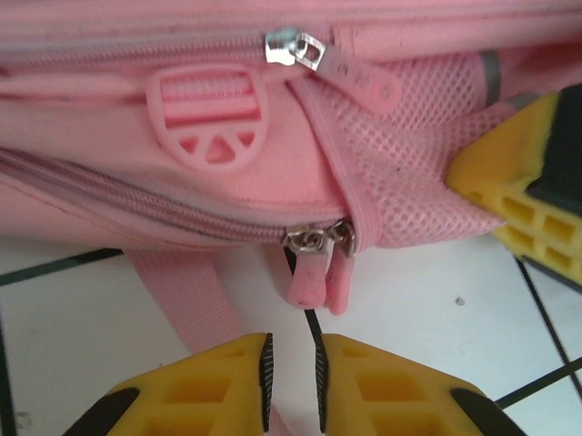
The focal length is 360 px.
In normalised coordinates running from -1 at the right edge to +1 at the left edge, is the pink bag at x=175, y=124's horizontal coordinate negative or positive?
positive
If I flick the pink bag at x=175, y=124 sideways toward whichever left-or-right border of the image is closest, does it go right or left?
left
